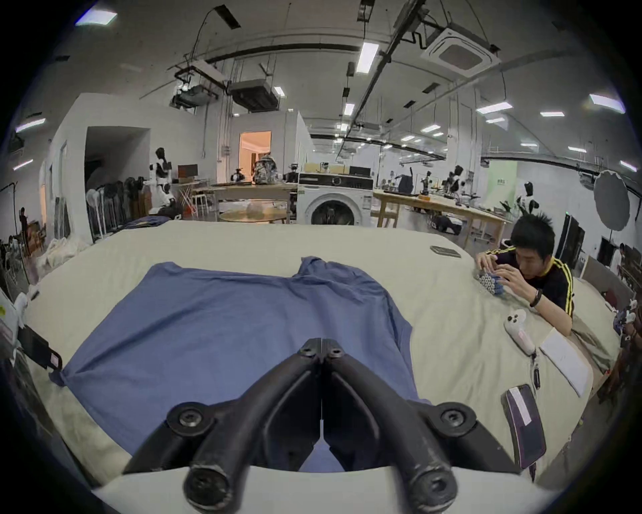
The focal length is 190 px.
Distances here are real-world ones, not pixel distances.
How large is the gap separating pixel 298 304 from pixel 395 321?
7.95 inches

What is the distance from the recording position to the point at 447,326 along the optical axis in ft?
1.091

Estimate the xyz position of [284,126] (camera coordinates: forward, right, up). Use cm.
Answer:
(523.9, -119.8, 428.3)

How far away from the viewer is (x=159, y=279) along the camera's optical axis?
403mm

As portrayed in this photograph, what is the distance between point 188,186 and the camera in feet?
12.294

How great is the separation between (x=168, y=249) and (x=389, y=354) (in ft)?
2.605

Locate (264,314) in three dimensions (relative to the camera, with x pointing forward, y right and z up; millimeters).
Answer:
(357, -112, -113)

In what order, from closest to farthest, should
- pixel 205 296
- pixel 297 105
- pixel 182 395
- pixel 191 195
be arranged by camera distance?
pixel 182 395, pixel 205 296, pixel 191 195, pixel 297 105

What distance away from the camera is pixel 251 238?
0.756 m

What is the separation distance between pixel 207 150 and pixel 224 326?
6659mm

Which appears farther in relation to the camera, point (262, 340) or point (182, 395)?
point (262, 340)

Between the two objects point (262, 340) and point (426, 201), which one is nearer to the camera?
point (262, 340)

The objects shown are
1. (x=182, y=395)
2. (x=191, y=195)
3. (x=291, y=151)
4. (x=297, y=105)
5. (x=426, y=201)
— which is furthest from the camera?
(x=297, y=105)

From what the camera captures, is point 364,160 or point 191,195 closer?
point 191,195

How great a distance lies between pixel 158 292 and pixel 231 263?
0.234 metres

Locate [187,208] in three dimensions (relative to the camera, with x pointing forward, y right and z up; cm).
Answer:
(376.6, -320.7, 117.4)

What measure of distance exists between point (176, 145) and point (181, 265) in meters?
5.839

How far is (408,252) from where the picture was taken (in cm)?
71.7

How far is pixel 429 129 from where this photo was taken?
5585 mm

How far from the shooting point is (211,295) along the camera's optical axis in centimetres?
38.2

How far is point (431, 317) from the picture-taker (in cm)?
36.2

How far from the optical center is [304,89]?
5823mm

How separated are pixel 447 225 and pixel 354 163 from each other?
16.952 feet
